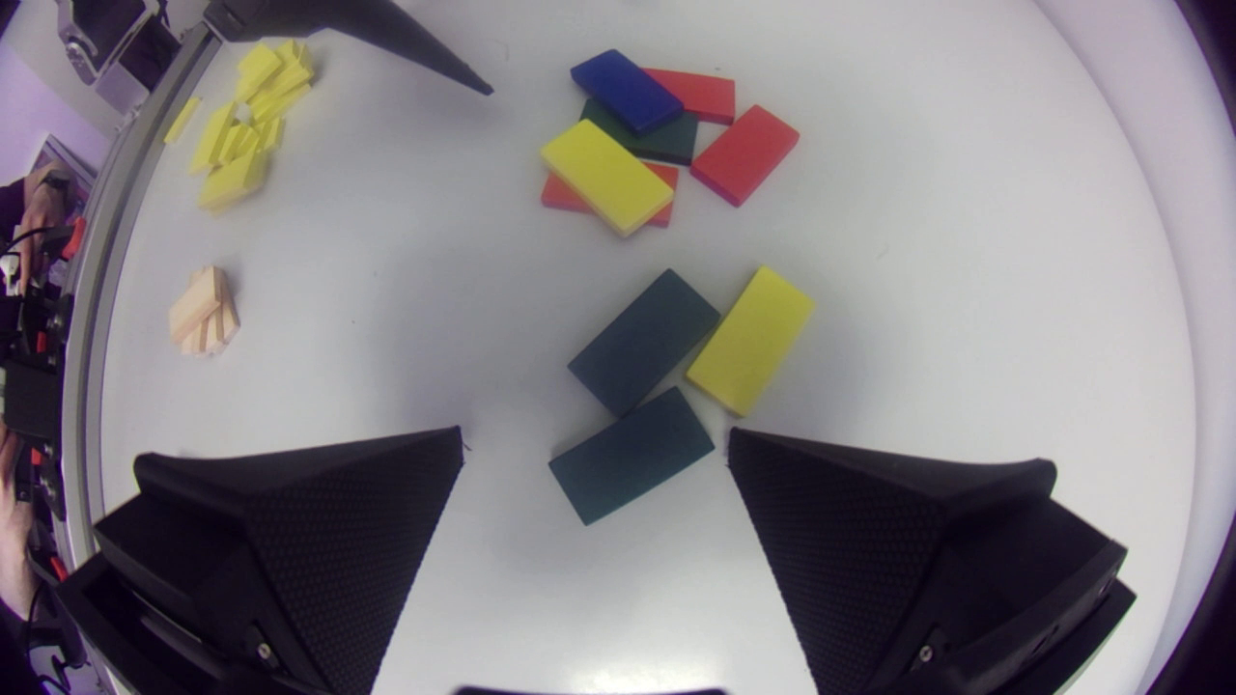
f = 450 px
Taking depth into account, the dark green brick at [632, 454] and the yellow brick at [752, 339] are 4.7 cm apart.
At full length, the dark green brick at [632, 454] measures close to 4.2 cm.
